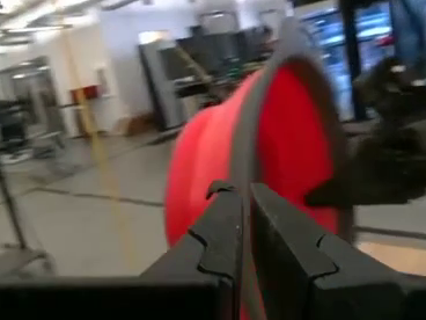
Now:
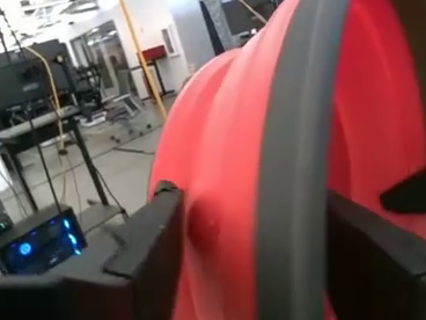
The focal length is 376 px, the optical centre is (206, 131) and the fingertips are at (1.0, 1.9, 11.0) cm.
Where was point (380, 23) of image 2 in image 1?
[292, 95]
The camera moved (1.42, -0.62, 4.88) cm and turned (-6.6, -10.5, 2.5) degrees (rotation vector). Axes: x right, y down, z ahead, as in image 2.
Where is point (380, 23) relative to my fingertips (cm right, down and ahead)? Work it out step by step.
Same point in image 1: (292, 95)
Lens distortion: small, but the shift is too small to rely on once the turn is undone
Depth ≈ 19.3 cm
Right of the camera = (x − centre x) × depth ÷ focal length = (380 − 206) × 19.3 ÷ 376 = 8.9 cm
Down from the camera = (y − centre y) × depth ÷ focal length = (23 − 131) × 19.3 ÷ 376 = -5.5 cm
Offset = (right, down, depth) − fingertips = (8.9, -5.5, 19.3) − (1.0, 1.9, 11.0) = (7.9, -7.4, 8.3) cm
Would the fingertips close on that exact spot? no
